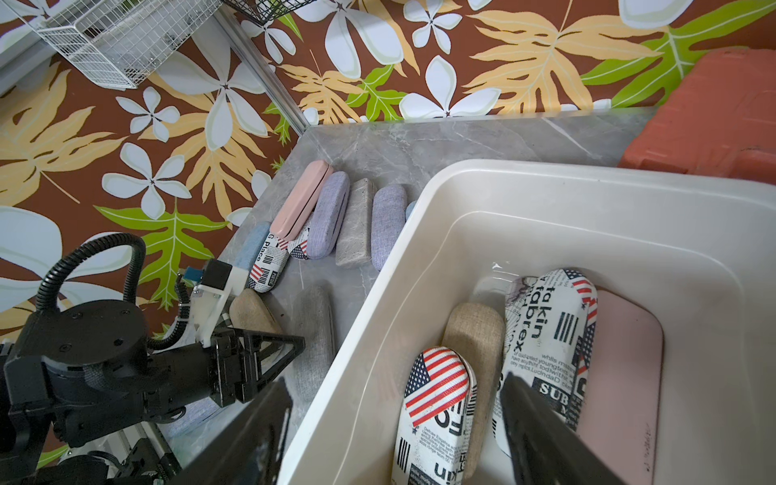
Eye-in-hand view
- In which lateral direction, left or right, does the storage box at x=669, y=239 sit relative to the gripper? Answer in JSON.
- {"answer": "right"}
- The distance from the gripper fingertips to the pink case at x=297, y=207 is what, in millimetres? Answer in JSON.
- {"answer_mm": 450}
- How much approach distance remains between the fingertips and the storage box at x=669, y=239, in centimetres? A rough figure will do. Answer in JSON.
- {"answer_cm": 11}
